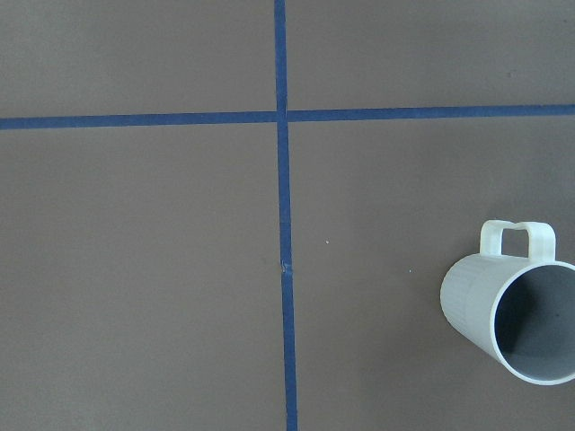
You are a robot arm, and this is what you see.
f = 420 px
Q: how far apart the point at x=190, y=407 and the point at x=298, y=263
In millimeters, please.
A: 158 mm
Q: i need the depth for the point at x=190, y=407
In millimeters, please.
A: 367 mm
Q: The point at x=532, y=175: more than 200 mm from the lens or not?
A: yes
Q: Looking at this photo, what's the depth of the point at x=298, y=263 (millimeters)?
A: 369 mm
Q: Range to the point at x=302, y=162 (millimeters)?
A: 369 mm
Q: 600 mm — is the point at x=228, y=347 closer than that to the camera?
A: yes
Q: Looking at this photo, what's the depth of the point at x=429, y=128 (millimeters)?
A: 372 mm
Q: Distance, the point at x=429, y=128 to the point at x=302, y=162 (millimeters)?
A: 117 mm
